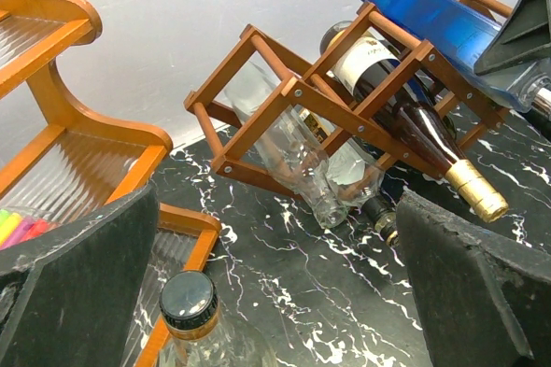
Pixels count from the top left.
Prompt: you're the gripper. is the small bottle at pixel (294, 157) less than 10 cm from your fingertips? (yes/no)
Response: No.

